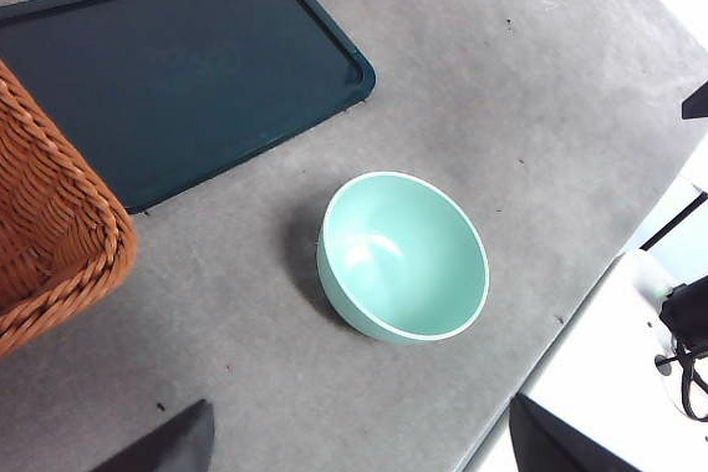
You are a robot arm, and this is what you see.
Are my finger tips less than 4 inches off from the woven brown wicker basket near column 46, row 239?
No.
